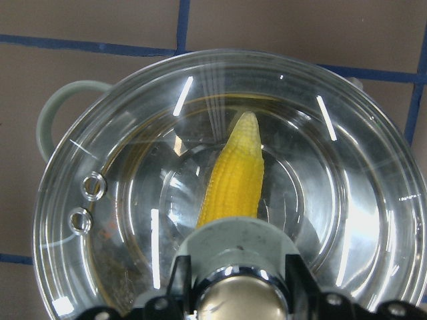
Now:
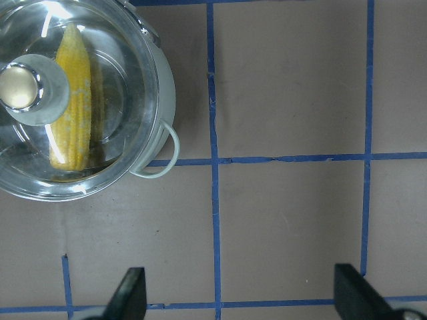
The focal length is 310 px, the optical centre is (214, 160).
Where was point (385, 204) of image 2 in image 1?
out of view
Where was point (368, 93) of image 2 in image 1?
out of view
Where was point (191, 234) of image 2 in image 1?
out of view
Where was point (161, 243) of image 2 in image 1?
out of view
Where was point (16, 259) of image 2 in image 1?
out of view
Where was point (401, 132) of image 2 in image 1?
out of view
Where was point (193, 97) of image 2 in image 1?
hidden
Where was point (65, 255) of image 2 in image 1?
out of view
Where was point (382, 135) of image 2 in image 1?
out of view
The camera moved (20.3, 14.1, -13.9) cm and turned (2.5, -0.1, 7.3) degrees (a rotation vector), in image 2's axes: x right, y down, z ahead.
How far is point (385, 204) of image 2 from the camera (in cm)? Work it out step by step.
Match in image 1: out of view, so can't triangulate
Depth ≈ 48.8 cm
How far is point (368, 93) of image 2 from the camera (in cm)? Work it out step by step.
Match in image 1: out of view, so can't triangulate
Depth ≈ 46.8 cm
